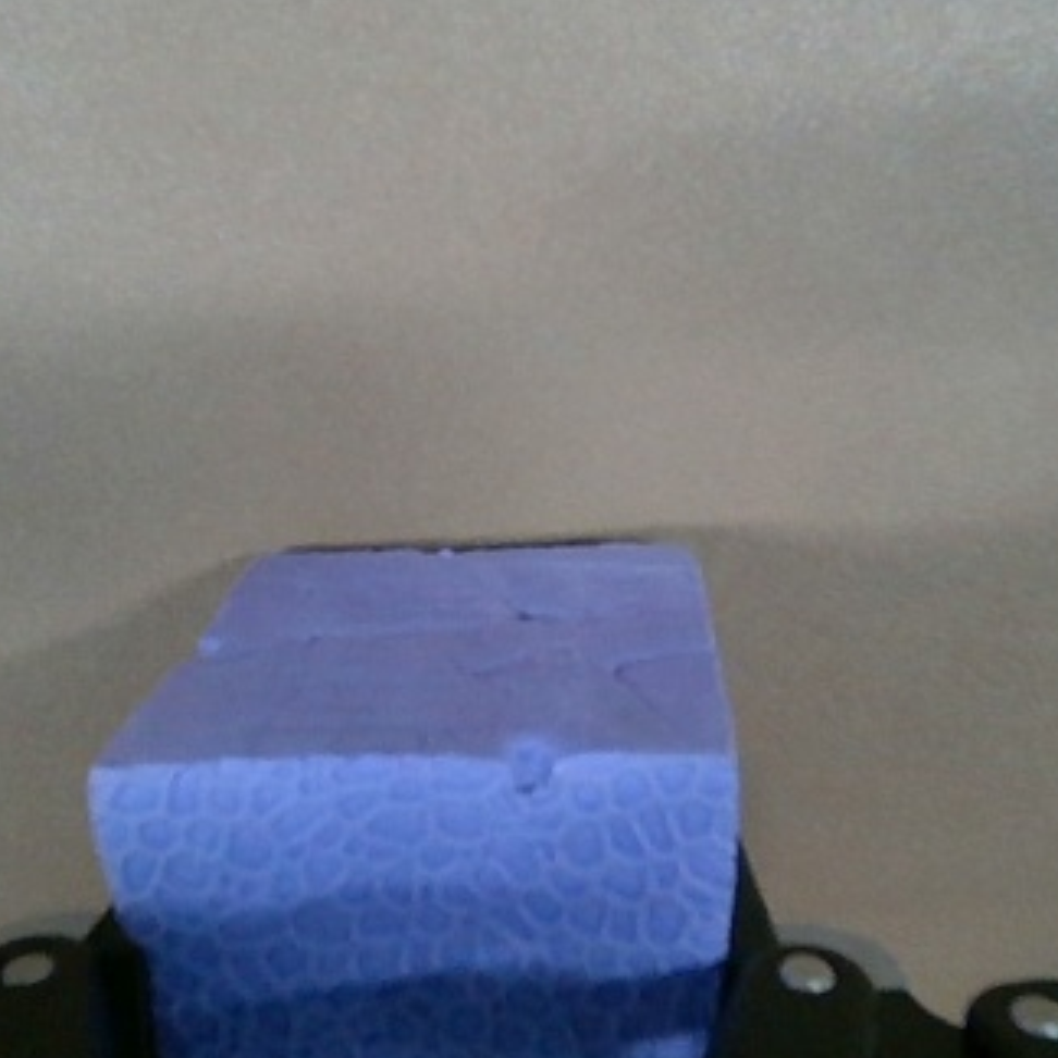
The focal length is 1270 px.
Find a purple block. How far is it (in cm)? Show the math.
Pixel: (419, 817)
Endpoints: (106, 865), (733, 865)
Size in the image = 733 - 106 = 627 px
Physical size ≈ 5.8 cm
Depth = focal length · physical size / size in the image = 1270 · 5.8 / 627 = 11.7 cm
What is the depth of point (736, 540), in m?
0.17
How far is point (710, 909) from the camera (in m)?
0.11
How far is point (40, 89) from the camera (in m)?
0.16
